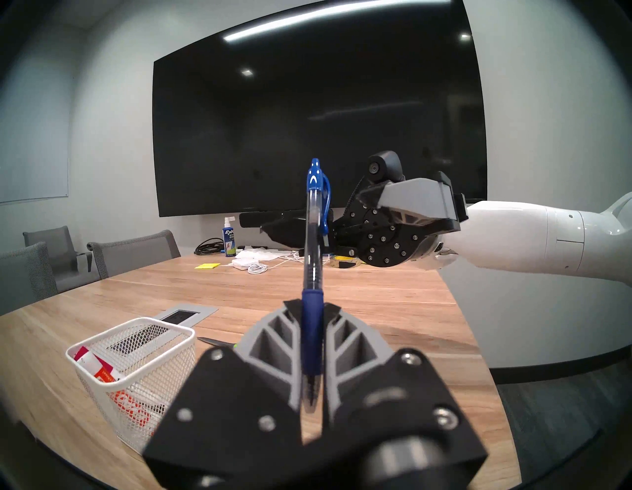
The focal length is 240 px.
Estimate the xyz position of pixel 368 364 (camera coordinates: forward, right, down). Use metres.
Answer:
(0.074, 0.017, 0.038)

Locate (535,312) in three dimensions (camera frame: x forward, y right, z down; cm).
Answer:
(100.2, 108.7, 34.0)

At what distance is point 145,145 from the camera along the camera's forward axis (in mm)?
1414

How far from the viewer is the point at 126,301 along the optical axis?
1.893ft

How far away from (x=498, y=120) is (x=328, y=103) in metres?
0.731

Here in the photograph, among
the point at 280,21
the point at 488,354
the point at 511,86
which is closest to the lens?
the point at 511,86

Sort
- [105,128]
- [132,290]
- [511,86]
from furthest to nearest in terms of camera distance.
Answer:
[105,128] > [511,86] > [132,290]

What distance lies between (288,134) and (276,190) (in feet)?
0.839

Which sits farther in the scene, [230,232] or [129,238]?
[129,238]

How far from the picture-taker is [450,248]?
0.970ft

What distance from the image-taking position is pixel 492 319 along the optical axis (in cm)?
106.4

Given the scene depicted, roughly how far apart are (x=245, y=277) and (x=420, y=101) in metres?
0.934

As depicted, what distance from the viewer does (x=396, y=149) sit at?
0.941 meters

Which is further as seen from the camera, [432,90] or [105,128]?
[105,128]

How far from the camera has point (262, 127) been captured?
1085 millimetres

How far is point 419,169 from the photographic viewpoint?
92.8 cm

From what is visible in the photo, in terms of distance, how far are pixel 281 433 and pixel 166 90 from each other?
5.517 ft

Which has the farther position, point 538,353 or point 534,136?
point 538,353

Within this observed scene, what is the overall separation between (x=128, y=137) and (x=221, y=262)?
1.277 m

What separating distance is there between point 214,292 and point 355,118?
853 millimetres

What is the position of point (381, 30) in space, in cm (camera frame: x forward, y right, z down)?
(86.1, 27.8, -88.4)

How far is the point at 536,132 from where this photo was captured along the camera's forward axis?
84.4 cm

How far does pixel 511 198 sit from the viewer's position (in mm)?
935
